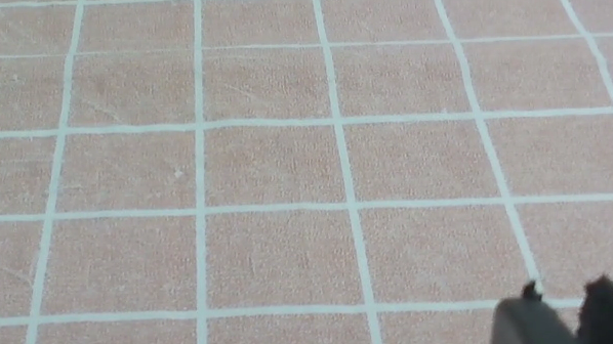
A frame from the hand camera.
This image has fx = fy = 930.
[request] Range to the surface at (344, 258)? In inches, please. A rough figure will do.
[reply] 11 inches
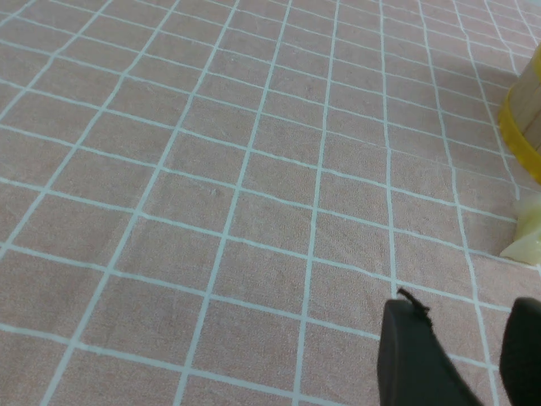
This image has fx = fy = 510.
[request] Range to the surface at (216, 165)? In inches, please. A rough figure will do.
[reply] 13 inches
